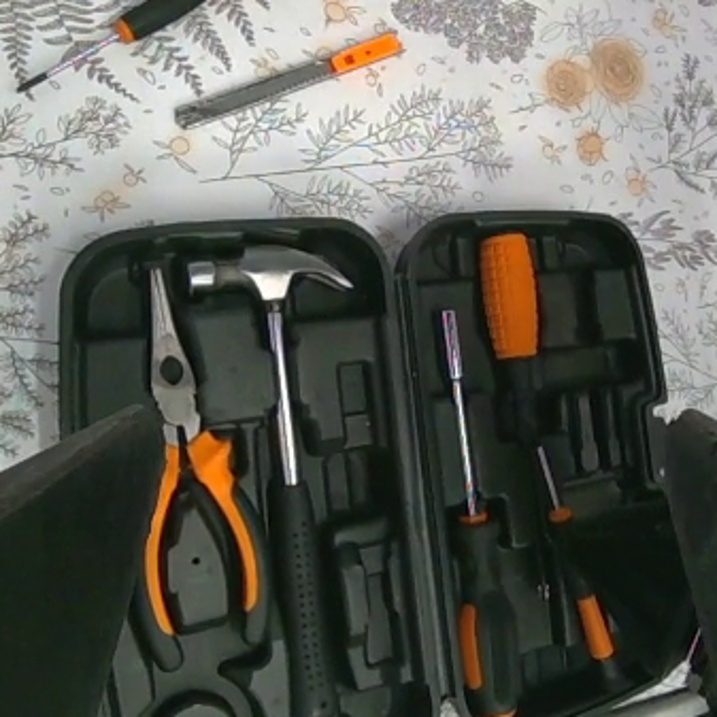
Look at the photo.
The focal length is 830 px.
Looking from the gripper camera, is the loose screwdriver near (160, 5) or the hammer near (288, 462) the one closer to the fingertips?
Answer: hammer
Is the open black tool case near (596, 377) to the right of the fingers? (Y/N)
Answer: Y
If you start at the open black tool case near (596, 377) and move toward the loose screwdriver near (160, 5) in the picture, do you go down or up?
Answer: up
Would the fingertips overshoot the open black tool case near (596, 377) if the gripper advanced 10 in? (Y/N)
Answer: Y
